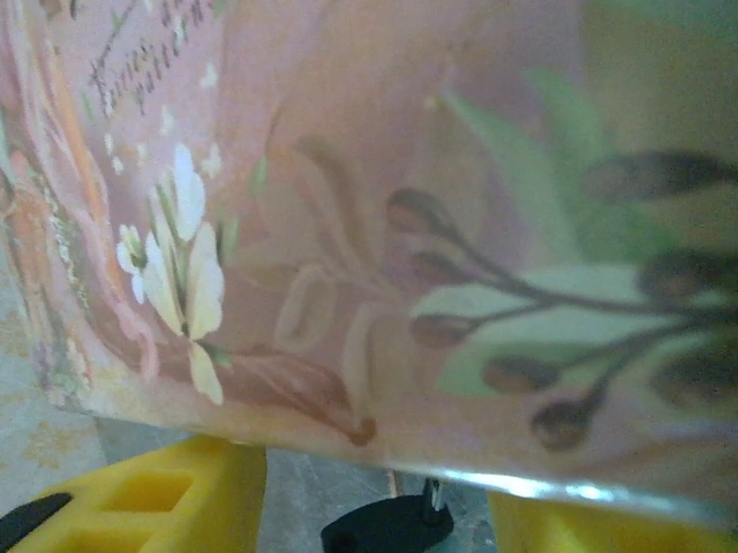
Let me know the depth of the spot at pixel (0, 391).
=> That's 525 mm.
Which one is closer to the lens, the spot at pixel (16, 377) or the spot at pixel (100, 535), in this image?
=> Pretty sure it's the spot at pixel (100, 535).
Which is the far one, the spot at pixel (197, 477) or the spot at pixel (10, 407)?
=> The spot at pixel (10, 407), it's more distant.
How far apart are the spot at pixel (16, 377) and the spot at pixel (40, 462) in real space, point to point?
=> Estimated: 107 mm.
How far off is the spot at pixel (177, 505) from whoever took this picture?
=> 62 mm from the camera.
